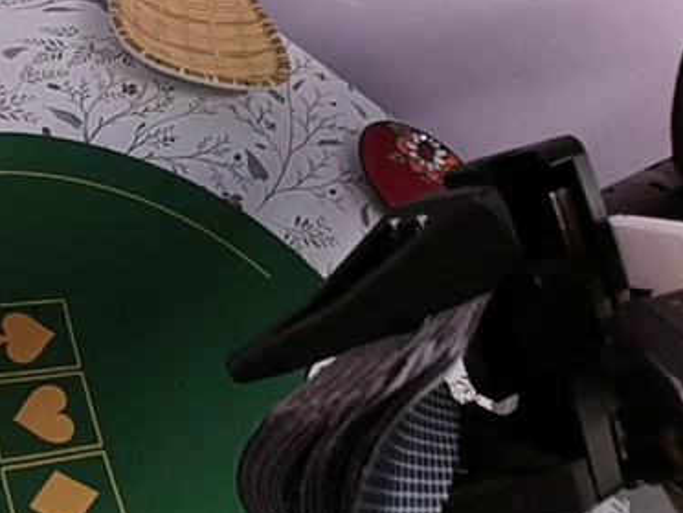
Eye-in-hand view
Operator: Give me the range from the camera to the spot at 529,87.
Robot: Depth: 65.6cm.
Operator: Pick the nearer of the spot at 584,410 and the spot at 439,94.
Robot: The spot at 584,410 is nearer.
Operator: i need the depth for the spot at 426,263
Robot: It's 14.6cm away.
